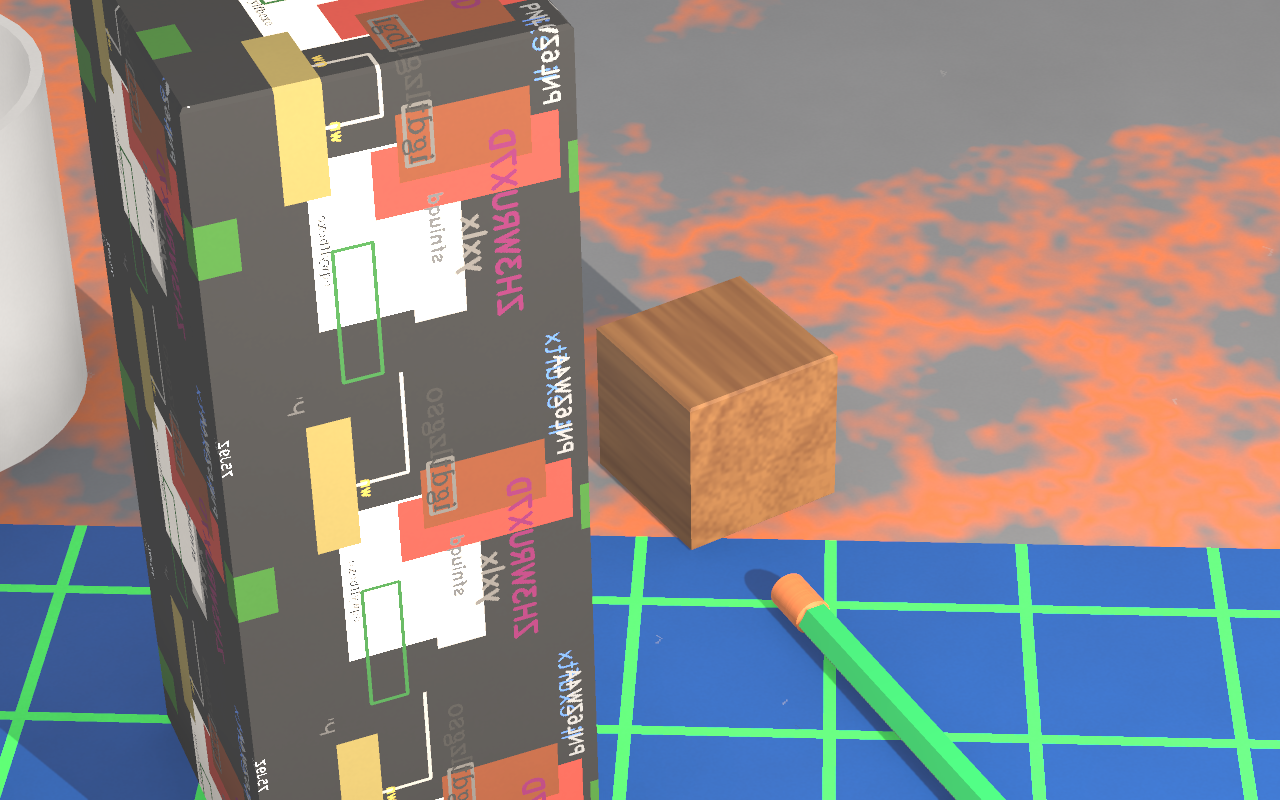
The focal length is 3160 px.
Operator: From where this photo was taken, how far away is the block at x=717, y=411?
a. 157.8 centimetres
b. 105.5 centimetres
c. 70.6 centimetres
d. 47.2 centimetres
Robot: c.
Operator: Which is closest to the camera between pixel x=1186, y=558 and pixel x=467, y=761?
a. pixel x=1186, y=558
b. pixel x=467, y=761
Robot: b.
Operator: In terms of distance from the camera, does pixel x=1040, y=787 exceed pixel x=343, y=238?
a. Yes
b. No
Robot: a.
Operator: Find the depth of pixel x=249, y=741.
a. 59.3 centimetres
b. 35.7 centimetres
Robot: a.
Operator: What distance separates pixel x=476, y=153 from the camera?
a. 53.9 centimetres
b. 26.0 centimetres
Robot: a.
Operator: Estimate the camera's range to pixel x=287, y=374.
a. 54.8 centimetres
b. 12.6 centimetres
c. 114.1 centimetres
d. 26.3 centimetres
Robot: a.
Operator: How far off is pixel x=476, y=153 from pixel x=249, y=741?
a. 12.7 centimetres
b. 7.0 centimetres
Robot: a.
